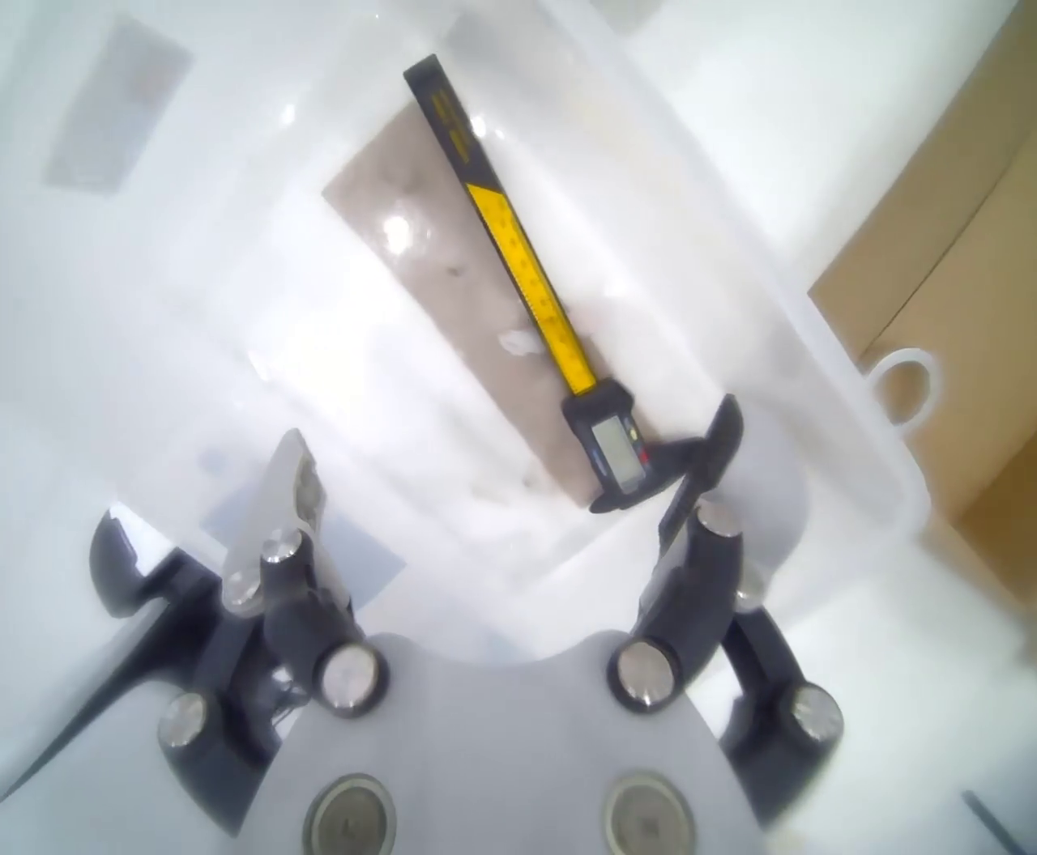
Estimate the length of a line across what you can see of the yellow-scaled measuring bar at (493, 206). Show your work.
Physical span ~ 16.3 cm
Edge pixels: (418, 63), (590, 389)
Span in the image = sqrt((590 - 418)**2 + (389 - 63)**2) = 369 px
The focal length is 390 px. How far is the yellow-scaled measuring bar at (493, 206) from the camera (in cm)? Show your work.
Distance from the camera = focal length * physical span / span in the image = 390 * 16.3 / 369 = 17.2 cm
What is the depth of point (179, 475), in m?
0.227
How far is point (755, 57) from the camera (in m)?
0.164
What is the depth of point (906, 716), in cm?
30.8
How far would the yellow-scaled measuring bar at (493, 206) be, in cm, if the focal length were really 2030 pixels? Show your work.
Distance from the camera = focal length * physical span / span in the image = 2030 * 16.3 / 369 = 89.7 cm
